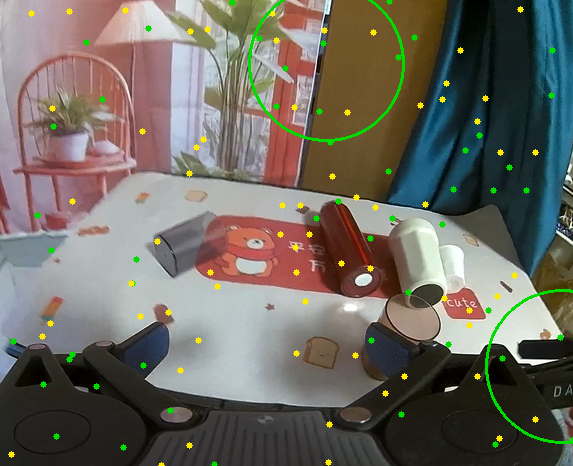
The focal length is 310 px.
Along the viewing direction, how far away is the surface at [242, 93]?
768 mm.
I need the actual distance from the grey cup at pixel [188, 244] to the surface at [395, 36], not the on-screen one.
654 mm.
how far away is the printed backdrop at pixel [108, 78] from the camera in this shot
653 mm.
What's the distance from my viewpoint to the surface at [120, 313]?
342 mm.
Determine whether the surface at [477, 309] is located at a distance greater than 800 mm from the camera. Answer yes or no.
No.
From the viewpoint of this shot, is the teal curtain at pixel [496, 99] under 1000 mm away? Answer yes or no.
Yes.
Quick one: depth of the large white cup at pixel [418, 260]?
431 mm.
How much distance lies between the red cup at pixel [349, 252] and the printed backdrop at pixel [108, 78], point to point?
758 mm.
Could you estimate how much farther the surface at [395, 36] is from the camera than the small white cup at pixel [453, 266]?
122 mm.
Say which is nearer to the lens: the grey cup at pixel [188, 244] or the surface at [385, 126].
The grey cup at pixel [188, 244].
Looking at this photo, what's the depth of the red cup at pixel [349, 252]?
451 mm.
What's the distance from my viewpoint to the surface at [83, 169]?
774 mm.
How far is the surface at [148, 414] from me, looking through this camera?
54 mm.
